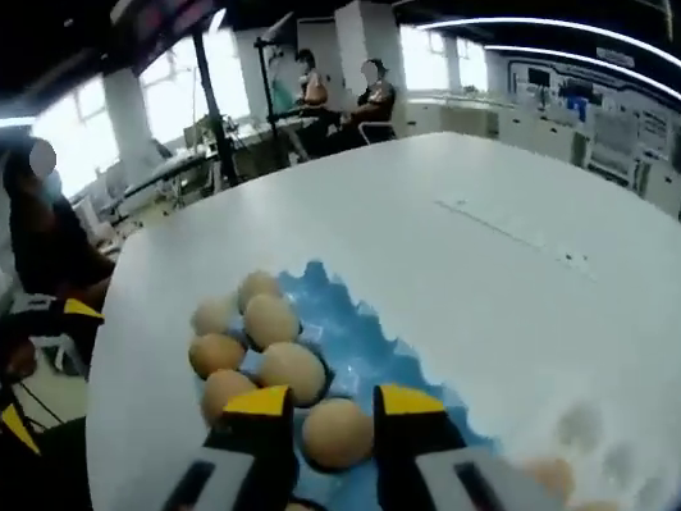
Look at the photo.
Of the two, the spot at [146, 315] and the spot at [452, 437], the farther is the spot at [146, 315].
From the viewpoint, the spot at [160, 170] is farther than the spot at [205, 228] by approximately 7.4 in.
The camera is separated from the spot at [274, 106] by 63.7 in.
Looking through the camera, the spot at [306, 486] is about 4.0 in away.
The spot at [242, 258] sits 14.6 in from the camera.
